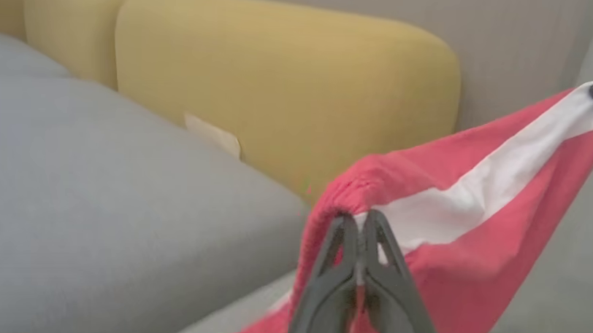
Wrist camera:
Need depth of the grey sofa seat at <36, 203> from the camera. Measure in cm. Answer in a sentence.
The distance between the camera and the grey sofa seat at <36, 203> comes out to 52.5 cm.
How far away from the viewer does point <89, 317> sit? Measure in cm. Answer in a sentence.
The distance between the lens and point <89, 317> is 41.0 cm.
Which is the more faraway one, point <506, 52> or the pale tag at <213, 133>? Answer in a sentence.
Given point <506, 52> and the pale tag at <213, 133>, the farther one from the lens is the pale tag at <213, 133>.
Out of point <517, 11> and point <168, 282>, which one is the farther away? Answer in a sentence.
As for point <517, 11> and point <168, 282>, the farther away is point <517, 11>.
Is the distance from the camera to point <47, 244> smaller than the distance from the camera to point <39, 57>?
yep
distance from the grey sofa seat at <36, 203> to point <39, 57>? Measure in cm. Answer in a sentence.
The distance from the grey sofa seat at <36, 203> to point <39, 57> is 141.3 cm.
